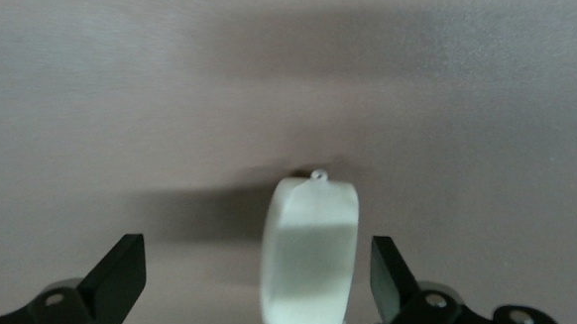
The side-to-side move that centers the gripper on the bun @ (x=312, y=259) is 2.3 cm right.
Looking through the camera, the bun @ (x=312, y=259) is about 16.2 cm away.
